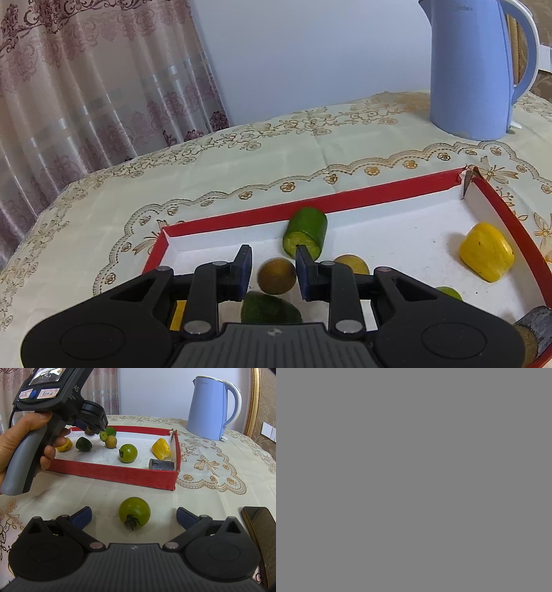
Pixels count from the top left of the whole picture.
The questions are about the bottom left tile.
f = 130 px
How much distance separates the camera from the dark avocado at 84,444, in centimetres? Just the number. 26.4
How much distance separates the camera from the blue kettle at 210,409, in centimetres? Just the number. 33.3
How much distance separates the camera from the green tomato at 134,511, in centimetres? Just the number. 12.8
